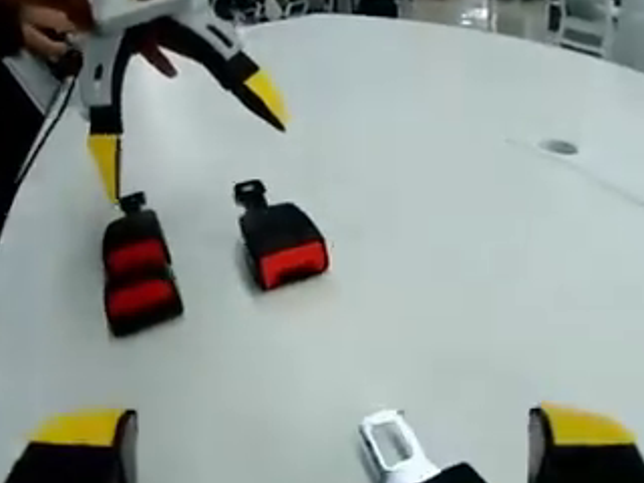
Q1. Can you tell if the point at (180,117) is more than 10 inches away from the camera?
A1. Yes.

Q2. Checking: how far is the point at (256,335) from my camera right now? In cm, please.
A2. 25.0

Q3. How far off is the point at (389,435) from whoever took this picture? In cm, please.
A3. 17.8

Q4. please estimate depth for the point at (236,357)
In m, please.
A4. 0.236

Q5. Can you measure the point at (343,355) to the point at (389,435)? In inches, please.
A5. 2.4

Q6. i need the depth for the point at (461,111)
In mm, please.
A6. 526

